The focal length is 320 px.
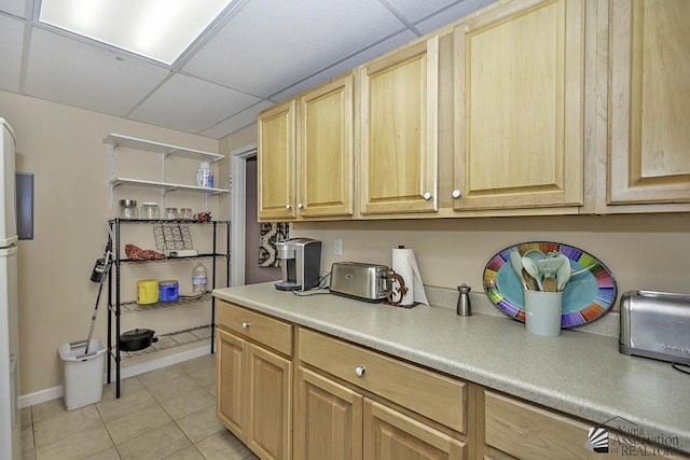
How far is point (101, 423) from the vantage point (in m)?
2.17

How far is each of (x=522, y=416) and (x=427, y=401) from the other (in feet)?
0.91

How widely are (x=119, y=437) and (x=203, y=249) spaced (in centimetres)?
169

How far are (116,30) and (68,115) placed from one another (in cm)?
142

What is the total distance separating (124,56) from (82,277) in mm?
1799

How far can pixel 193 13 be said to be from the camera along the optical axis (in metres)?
1.46

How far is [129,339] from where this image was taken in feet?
8.53

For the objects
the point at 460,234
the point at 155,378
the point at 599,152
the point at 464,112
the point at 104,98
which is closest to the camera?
the point at 599,152

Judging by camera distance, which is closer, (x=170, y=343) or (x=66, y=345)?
(x=66, y=345)

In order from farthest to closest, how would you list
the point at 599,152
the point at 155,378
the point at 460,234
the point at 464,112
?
the point at 155,378
the point at 460,234
the point at 464,112
the point at 599,152

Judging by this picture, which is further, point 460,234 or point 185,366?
point 185,366

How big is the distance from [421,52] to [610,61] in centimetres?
68

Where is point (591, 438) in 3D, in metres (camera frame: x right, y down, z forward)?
(0.57, 0.48, 0.75)

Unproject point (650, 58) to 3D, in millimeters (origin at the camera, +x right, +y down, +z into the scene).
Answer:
(868, -487, 919)

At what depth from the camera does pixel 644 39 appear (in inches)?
36.4

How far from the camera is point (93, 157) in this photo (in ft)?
8.72

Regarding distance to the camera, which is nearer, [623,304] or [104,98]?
[623,304]

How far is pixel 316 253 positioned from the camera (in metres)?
2.16

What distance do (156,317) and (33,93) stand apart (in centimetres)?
198

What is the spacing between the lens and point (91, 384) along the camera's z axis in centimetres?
239

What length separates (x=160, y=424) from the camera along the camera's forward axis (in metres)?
2.16

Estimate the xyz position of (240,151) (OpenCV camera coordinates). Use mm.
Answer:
(-1014, -767, 3156)

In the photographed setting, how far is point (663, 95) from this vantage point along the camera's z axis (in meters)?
0.90
